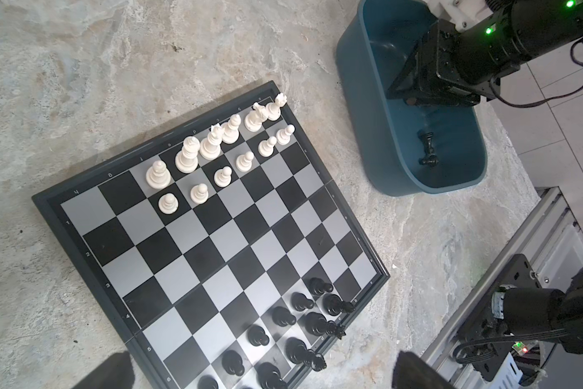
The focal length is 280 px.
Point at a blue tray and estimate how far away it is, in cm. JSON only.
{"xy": [392, 21], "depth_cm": 40.3}
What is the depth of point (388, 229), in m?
0.368
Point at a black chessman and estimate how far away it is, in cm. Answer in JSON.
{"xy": [300, 355], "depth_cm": 25.3}
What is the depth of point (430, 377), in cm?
7.6
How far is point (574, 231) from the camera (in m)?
0.542
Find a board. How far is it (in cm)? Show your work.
Pixel: (192, 274)
Endpoints: (153, 139), (298, 385)
Size in the image = √((298 - 153)² + (385 - 139)²) = 286 px
Real size ≈ 25.0 cm
Distance from the camera = focal length × real size / size in the image = 280 × 25.0 / 286 = 24.5 cm
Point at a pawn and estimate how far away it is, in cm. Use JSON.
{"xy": [267, 145], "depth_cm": 28.9}
